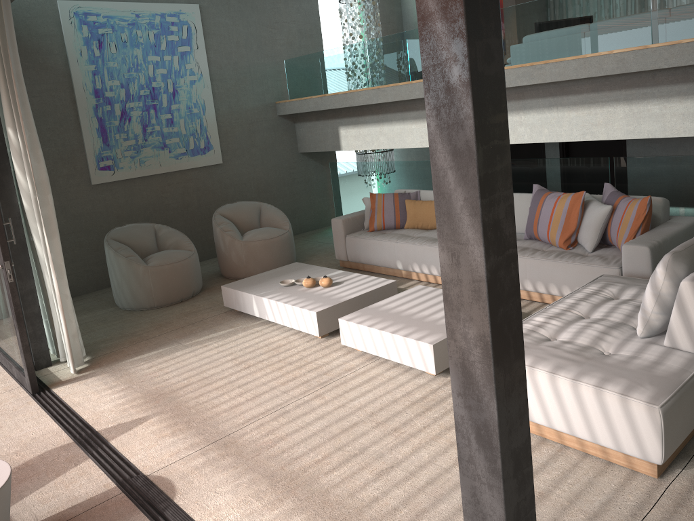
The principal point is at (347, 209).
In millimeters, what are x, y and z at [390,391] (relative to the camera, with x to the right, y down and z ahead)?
(267, 1125, 3715)

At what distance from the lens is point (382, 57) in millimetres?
7150

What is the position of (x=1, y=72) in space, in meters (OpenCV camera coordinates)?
(-2.55, -1.02, 4.42)

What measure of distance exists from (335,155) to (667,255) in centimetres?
671

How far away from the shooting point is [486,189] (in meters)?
1.23

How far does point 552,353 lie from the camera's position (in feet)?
10.0

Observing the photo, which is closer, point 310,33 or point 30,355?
point 30,355

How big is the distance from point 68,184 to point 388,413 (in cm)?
495

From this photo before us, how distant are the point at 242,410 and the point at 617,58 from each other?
13.1 feet

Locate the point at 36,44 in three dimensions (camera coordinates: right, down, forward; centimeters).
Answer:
(-335, -179, 647)

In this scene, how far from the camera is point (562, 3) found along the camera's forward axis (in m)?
5.40

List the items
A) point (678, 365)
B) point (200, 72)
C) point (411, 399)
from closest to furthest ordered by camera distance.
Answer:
point (678, 365) → point (411, 399) → point (200, 72)

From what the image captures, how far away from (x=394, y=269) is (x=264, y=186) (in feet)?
9.99

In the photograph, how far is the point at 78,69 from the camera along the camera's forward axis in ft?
22.1

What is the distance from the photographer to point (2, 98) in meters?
4.46

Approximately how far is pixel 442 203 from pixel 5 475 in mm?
2401

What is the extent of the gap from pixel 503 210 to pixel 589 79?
4714 mm

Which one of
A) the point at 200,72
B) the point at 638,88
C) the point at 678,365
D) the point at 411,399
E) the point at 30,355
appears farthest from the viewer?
the point at 200,72

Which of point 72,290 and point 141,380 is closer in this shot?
point 141,380

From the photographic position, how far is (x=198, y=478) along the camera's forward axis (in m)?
3.04

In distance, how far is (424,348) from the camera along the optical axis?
3784 mm

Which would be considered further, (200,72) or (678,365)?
(200,72)

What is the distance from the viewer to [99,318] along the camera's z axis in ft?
19.5
